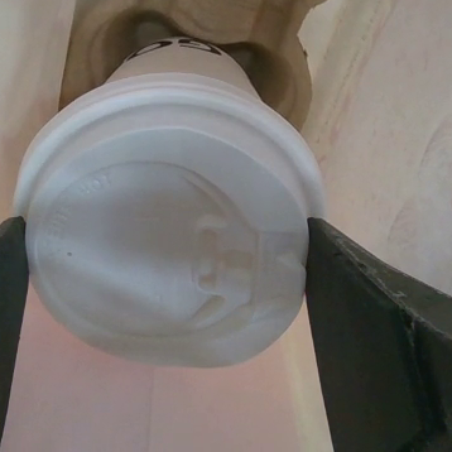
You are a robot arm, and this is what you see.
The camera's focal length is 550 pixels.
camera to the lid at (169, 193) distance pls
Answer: The camera is 12.8 centimeters from the lid at (169, 193).
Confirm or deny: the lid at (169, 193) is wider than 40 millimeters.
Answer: Yes
